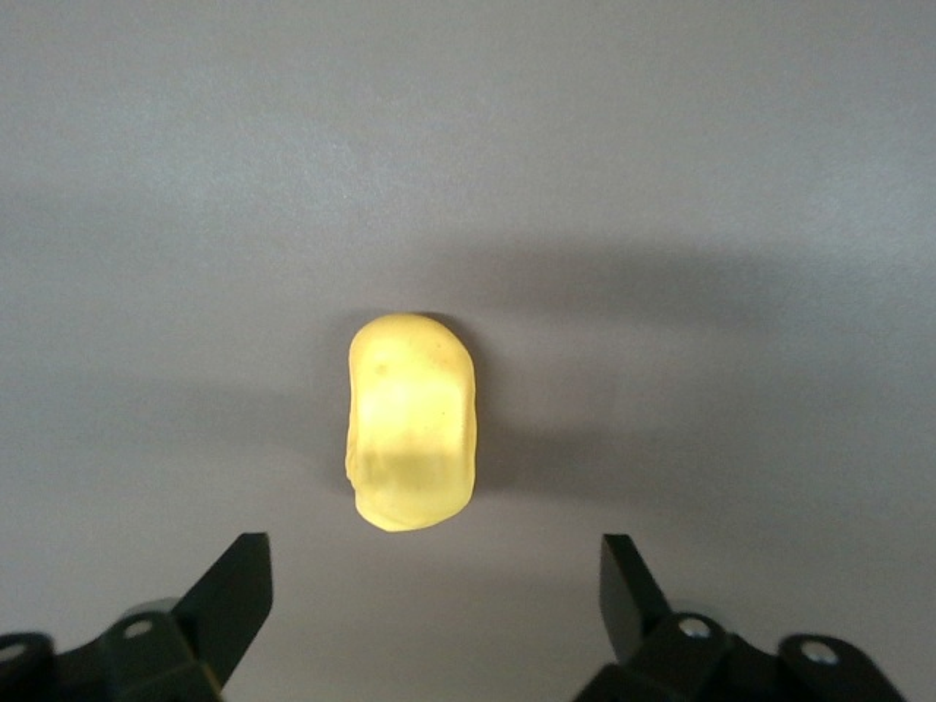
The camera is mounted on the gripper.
Depth-wise, along the approach, the potato at (411, 421) lies in front of the fingers by 46 mm.
To center on the potato at (411, 421), the arm must translate left.
Measured in the wrist cam image, the potato at (411, 421)'s vertical distance from the end effector's aim line is 35 mm up.
